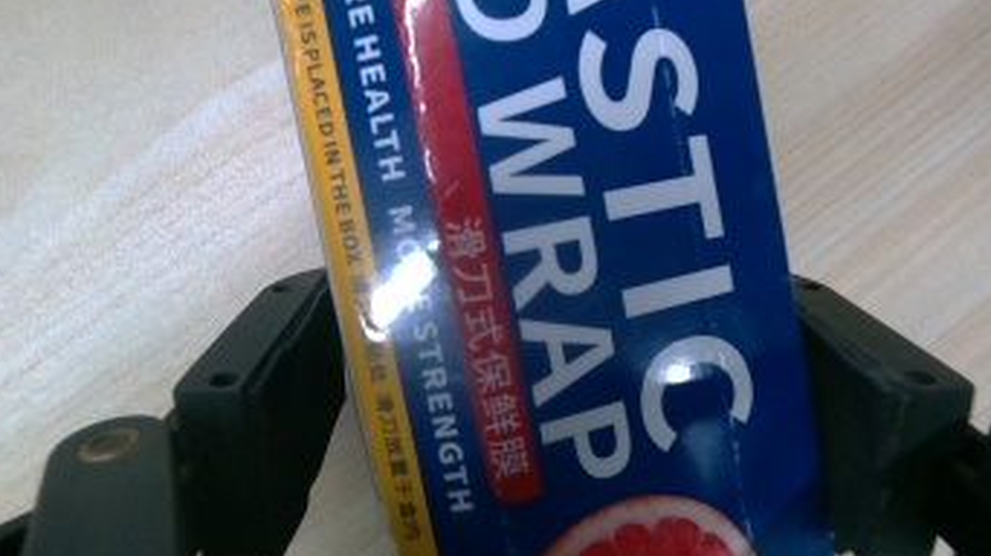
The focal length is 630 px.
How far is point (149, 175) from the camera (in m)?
0.107
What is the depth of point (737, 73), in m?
0.062
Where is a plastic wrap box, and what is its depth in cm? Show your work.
Pixel: (569, 256)
Opposite edges: (338, 302), (781, 229)
Size in the image = √((781 − 338)² + (302 − 229)²) = 449 px
Physical size ≈ 4.4 cm
Distance = focal length × physical size / size in the image = 630 × 4.4 / 449 = 6.2 cm
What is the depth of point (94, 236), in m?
0.106
